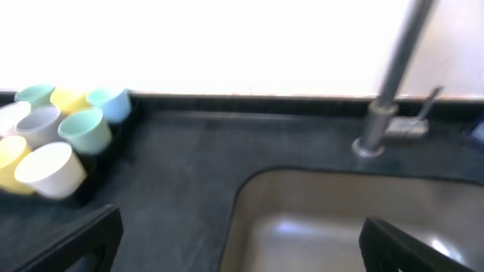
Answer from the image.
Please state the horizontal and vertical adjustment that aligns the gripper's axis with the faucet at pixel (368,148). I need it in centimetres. The gripper should go 21.6 centimetres to the right and 14.2 centimetres down.
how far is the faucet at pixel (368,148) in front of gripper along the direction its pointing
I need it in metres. Around 0.304 metres to go.
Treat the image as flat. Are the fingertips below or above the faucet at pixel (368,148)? In the image, the fingertips are below the faucet at pixel (368,148).
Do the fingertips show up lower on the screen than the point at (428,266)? No.
